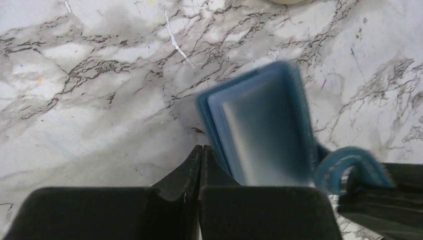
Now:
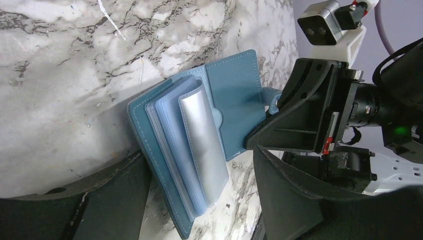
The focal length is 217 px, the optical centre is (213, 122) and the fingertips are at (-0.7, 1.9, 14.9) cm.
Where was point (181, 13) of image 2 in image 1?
[263, 27]
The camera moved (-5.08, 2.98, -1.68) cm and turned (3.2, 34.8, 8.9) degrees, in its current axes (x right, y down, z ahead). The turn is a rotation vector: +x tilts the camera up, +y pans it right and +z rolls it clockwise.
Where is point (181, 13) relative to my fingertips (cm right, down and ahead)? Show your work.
Match in image 1: (263, 27)
Lens distortion: small
Without the rotation = (263, 27) rotated by (-3.2, -34.8, -8.9) degrees = (111, 39)
Shift in x = 111 - 181 = -70 px
Pixels from centre = 111 - 213 = -102 px
Depth = (focal length * move right - pixels from centre * move ahead) / shift = (217 * (-5.08) - (-102) * (-1.68)) / (-70) = (-1102.36 - 171.36) / (-70) = -1273.72 / (-70) = 18.2 cm
Right of the camera = (x - centre x) * depth / focal length = (181 - 213) * 18.2 / 217 = -2.7 cm
Down from the camera = (y - centre y) * depth / focal length = (13 - 122) * 18.2 / 217 = -9.1 cm
Offset = (right, down, depth) - fingertips = (-2.7, -9.1, 18.2) - (-0.7, 1.9, 14.9) = (-2.0, -11.0, 3.3) cm
Would closing now pinch that exact spot? no
